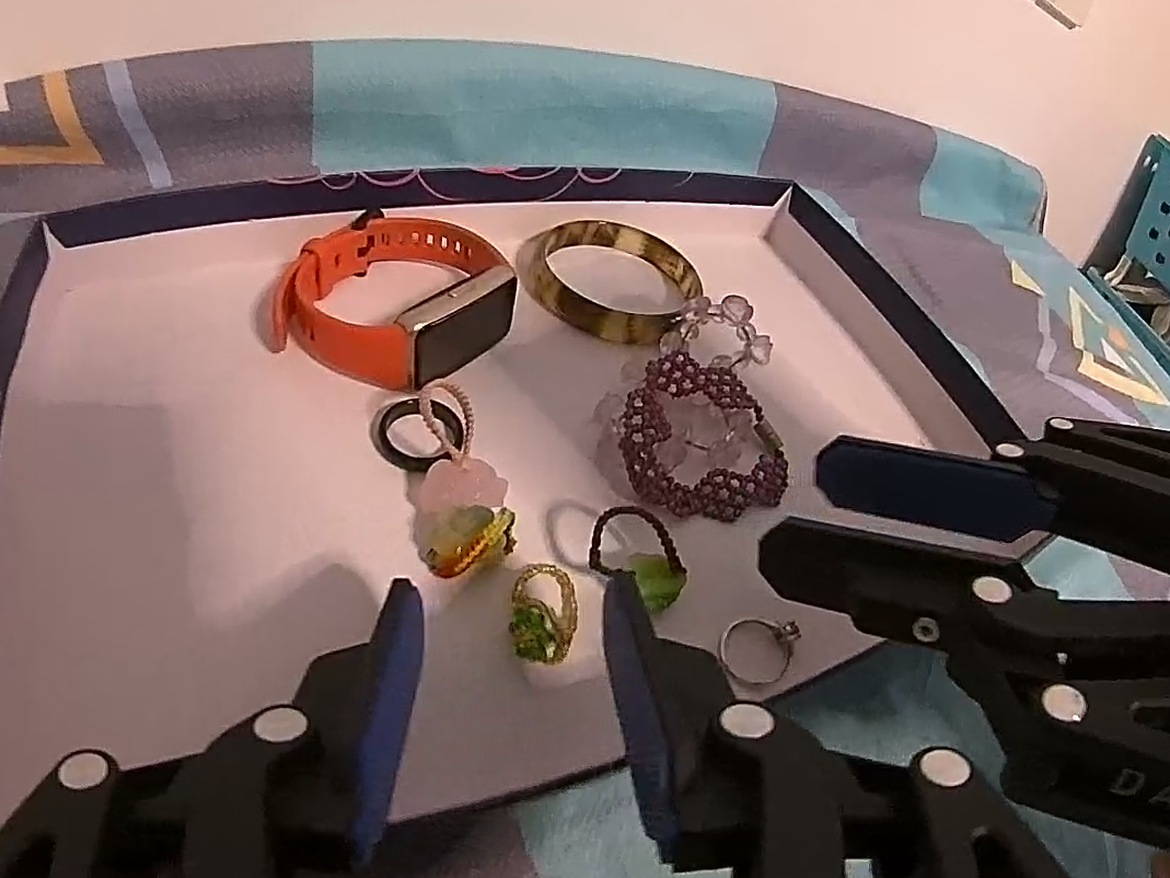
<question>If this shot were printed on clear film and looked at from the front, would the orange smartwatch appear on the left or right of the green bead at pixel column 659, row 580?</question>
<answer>left</answer>
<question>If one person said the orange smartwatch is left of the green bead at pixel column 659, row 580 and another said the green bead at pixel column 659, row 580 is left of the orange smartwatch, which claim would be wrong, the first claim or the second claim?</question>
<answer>the second claim</answer>
